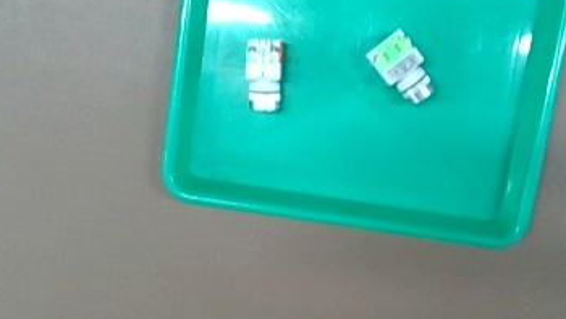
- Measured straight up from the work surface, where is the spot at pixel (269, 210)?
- About 2.2 cm.
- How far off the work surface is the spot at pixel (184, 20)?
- About 2.1 cm.
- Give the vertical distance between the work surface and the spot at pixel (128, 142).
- About 0.0 cm.
